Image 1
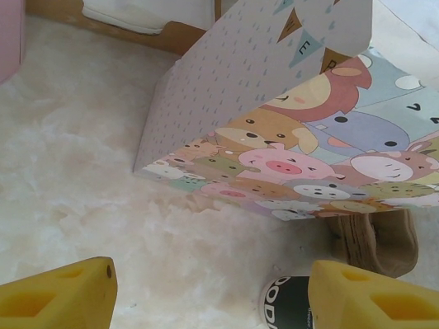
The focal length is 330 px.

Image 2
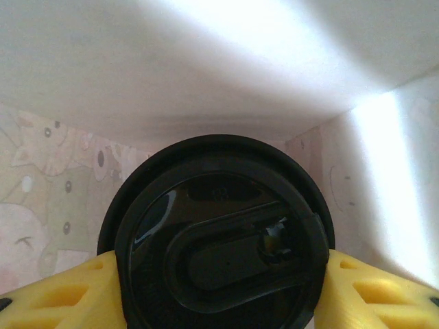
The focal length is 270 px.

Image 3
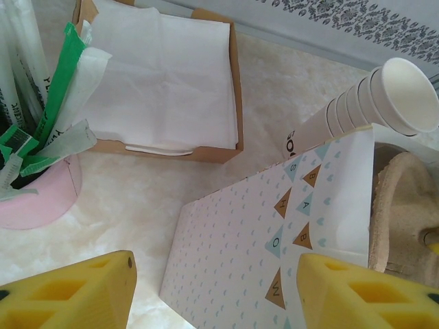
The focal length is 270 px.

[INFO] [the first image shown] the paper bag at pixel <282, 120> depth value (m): 0.163
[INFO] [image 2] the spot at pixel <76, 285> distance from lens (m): 0.070
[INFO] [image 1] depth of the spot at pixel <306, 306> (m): 0.308
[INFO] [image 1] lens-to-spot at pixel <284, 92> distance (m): 0.140
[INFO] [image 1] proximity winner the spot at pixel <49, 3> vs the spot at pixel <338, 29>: spot at pixel <338, 29>
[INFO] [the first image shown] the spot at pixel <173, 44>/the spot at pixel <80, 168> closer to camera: spot at pixel <80, 168>
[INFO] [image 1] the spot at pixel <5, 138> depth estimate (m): 0.277
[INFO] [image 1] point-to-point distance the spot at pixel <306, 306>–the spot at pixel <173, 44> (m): 0.307
